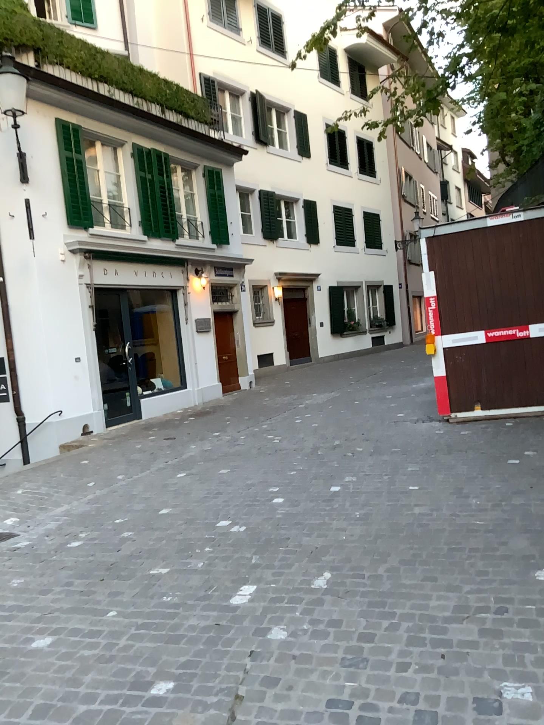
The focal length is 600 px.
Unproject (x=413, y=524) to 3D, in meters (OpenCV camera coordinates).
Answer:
(0.96, 1.14, 4.07)

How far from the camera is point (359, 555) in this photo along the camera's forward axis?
364cm

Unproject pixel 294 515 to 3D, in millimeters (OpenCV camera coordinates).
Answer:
(182, 1223, 4586)

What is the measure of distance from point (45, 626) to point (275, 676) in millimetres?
1379

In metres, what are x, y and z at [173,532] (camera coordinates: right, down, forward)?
(-0.73, 1.32, 4.48)

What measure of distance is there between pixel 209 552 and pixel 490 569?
1756 millimetres

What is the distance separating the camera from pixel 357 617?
284 cm

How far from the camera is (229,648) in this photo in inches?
106

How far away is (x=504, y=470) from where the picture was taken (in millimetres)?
4840

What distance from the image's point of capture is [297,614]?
9.63 feet

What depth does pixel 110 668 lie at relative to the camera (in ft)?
8.71

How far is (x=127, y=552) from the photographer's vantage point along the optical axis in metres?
4.15

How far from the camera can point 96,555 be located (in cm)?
416

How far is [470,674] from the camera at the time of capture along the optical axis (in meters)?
2.31
